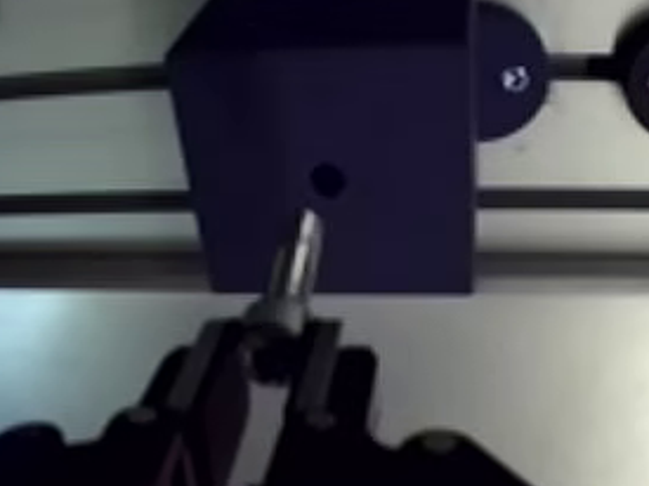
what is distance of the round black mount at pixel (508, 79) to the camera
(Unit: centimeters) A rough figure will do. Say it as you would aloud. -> Twenty-seven centimetres
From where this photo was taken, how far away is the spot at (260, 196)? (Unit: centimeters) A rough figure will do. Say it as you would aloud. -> Twenty-four centimetres
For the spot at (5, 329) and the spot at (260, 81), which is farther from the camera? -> The spot at (5, 329)
